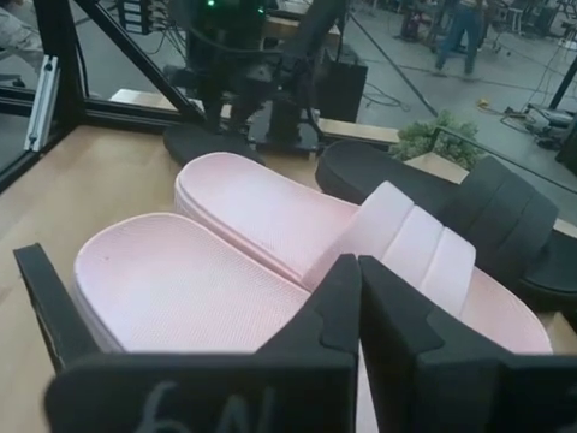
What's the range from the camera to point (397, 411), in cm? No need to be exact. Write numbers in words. Seven centimetres.
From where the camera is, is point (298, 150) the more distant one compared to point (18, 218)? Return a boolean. True
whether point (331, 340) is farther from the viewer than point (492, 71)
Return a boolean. False
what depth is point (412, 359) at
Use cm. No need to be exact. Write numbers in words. Six centimetres.
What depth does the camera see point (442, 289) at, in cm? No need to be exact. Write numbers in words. Eighteen centimetres.
